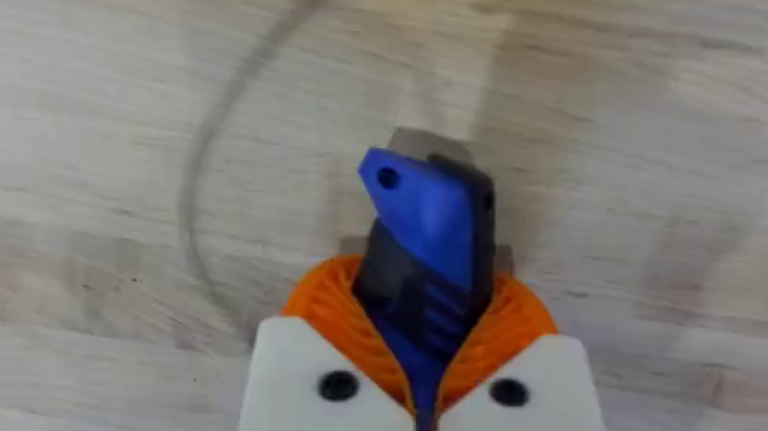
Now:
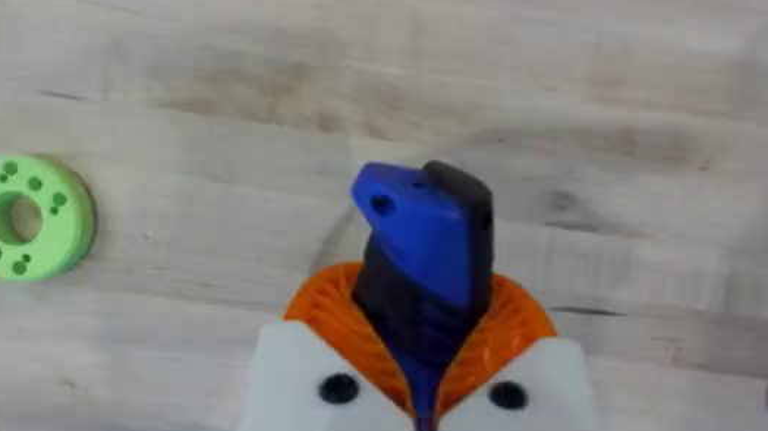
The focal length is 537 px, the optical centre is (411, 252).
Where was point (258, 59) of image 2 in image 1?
[57, 232]
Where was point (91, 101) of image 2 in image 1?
out of view
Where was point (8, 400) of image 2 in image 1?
out of view
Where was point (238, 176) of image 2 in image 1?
[56, 408]
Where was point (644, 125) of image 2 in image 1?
[744, 358]
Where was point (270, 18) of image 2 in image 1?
[65, 161]
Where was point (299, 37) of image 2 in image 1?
[122, 196]
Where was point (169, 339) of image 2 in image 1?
out of view
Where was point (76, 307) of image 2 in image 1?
out of view
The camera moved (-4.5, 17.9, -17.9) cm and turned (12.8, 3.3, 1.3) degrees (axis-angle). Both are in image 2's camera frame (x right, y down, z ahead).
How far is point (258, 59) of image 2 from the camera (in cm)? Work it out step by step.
Same point in image 1: (57, 232)
Lens distortion: small
Corrected for the turn = (57, 232) rotated by (-12.8, -3.3, -1.3) degrees = (4, 364)
Shift in y = 364 − 59 = 305 px
Pixels from centre = 364 − 252 = 112 px
Depth = (focal length × move down − pixels from centre × move ahead) / shift = (537 × 17.9 − 112 × (-17.9)) / 305 = (9612.3 − (-2004.8)) / 305 = 11617.1 / 305 = 38.1 cm
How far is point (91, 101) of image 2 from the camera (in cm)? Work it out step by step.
Same point in image 1: out of view, so can't triangulate
Depth by eye ≈ 38.2 cm
